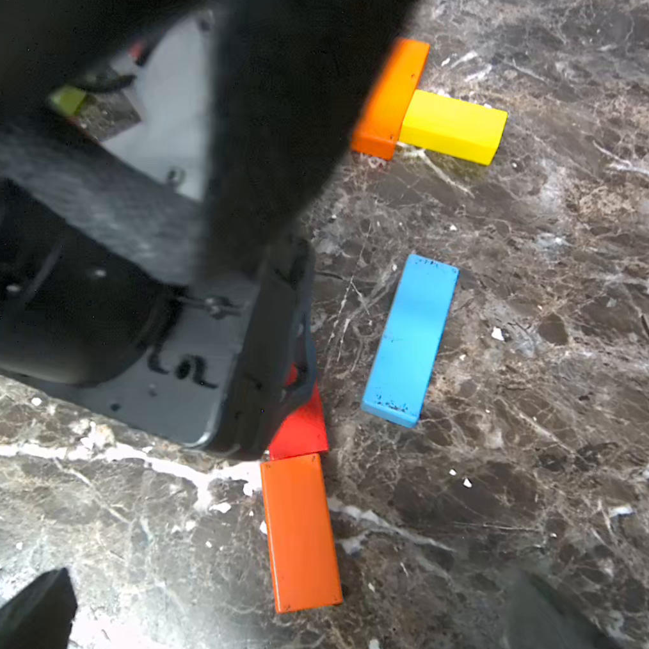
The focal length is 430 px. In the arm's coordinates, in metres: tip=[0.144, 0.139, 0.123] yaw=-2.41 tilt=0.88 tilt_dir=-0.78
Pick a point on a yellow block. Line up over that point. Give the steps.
Yellow block: pixel (450, 126)
Where the gripper would land: (305, 570)
Gap right in the picture ≈ 0.095 m
Gap up in the picture ≈ 0.237 m
Picture right, in the arm's axes = (cos(yaw), sin(yaw)) = (cos(-2.41), sin(-2.41)) = (-0.744, -0.668)
Picture up, in the arm's axes = (-sin(yaw), cos(yaw)) = (0.668, -0.744)
Move = gap right * picture right + gap up * picture up = 0.095 * (-0.744, -0.668) + 0.237 * (0.668, -0.744) = (0.088, -0.240) m
New position = tip + move = (0.144, 0.139) + (0.088, -0.240) = (0.232, -0.101) m
Length of the move = sqrt(0.088^2 + (-0.240)^2) = 0.256 m
Lined up before the move (within 0.02 m)? 0.256 >= 0.02, so no
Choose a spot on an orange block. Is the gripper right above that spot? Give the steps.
Orange block: pixel (377, 129)
Where the gripper would land: (305, 570)
Gap right in the picture ≈ 0.050 m
Gap up in the picture ≈ 0.239 m
Picture right, in the arm's axes = (cos(yaw), sin(yaw)) = (cos(-2.41), sin(-2.41)) = (-0.744, -0.668)
Picture up, in the arm's axes = (-sin(yaw), cos(yaw)) = (0.668, -0.744)
Move = gap right * picture right + gap up * picture up = 0.050 * (-0.744, -0.668) + 0.239 * (0.668, -0.744) = (0.122, -0.211) m
New position = tip + move = (0.144, 0.139) + (0.122, -0.211) = (0.266, -0.072) m
Length of the move = sqrt(0.122^2 + (-0.211)^2) = 0.244 m
Lined up (within 0.02 m)? 0.244 >= 0.02, so no
